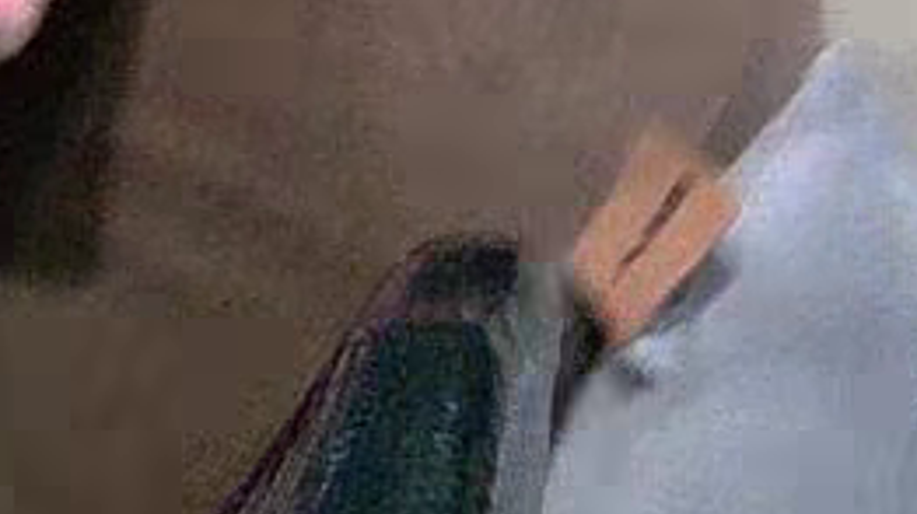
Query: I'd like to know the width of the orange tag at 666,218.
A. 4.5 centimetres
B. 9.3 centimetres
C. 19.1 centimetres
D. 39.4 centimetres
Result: A.
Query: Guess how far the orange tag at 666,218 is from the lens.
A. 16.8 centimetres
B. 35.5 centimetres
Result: B.
